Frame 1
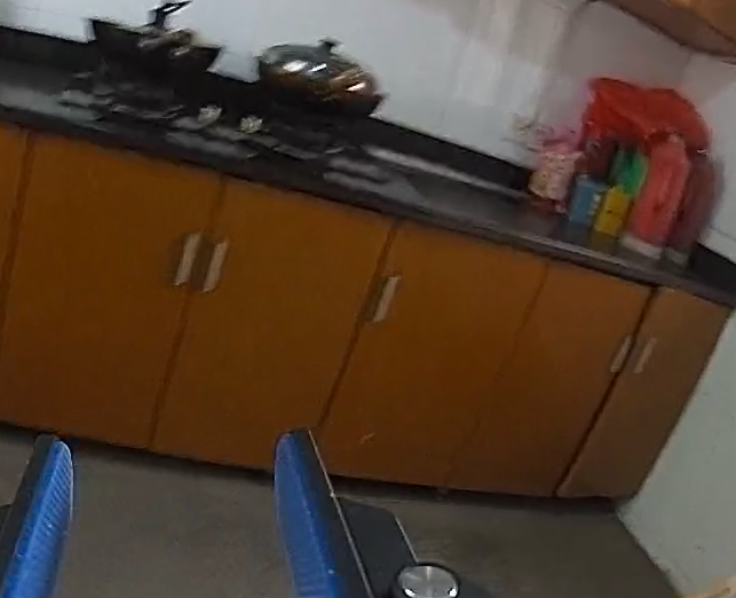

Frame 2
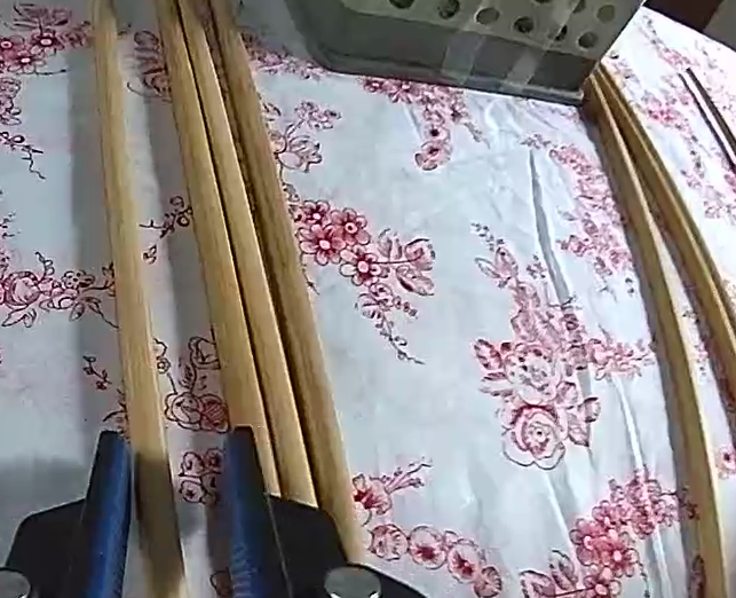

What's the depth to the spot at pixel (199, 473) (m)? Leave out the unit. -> 0.13
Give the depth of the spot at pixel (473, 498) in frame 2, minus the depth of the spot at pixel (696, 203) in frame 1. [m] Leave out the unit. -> -1.86
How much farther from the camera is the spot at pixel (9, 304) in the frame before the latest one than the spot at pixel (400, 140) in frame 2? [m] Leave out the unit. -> 1.08
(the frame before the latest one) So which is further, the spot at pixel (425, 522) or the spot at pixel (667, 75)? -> spot at pixel (667, 75)
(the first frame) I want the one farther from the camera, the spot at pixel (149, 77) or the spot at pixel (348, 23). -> spot at pixel (348, 23)
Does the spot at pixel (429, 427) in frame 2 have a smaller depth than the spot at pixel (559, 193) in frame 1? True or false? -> True.
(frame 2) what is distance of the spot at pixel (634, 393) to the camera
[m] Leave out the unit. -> 0.20
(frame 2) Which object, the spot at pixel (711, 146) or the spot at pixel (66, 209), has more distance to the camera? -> spot at pixel (711, 146)
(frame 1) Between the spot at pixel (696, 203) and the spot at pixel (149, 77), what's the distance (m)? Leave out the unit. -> 1.62
